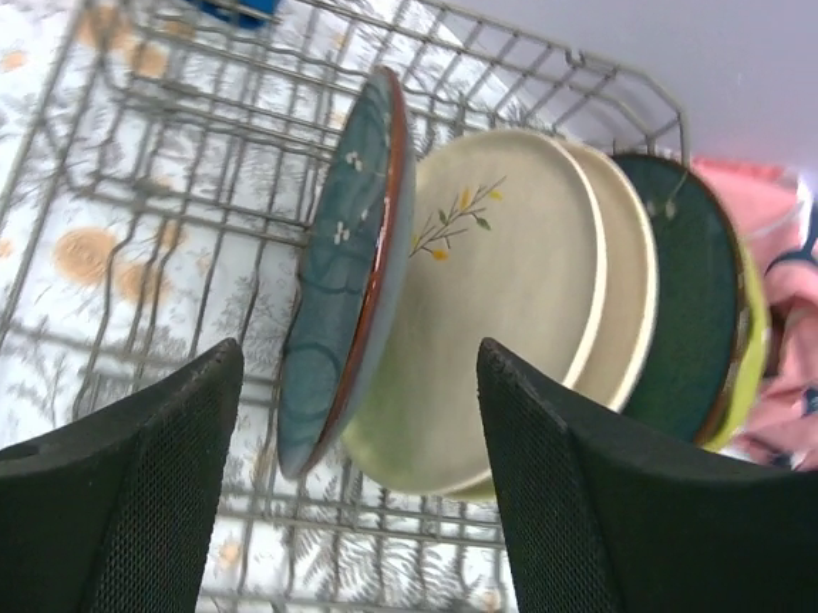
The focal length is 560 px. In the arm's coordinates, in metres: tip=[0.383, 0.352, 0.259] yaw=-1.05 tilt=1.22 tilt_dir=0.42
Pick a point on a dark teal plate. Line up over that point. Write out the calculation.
Dark teal plate: at (686, 379)
Going straight down, the gripper lands at: (294, 402)
Offset right in the image ≈ 0.169 m
Offset up in the image ≈ 0.009 m
Image right, in the arm's axes = (cos(yaw), sin(yaw)) = (cos(-1.05), sin(-1.05)) = (0.498, -0.867)
Image up, in the arm's axes = (-sin(yaw), cos(yaw)) = (0.867, 0.498)
Move = offset right · image right + offset up · image up = 0.169 · (0.498, -0.867) + 0.009 · (0.867, 0.498) = (0.092, -0.142) m
Target = tip + move = (0.383, 0.352) + (0.092, -0.142) = (0.475, 0.210) m
Distance to move = √(0.092² + (-0.142)²) = 0.169 m
Lined up before the move (within 0.02 m)? 0.169 ≥ 0.02, so no
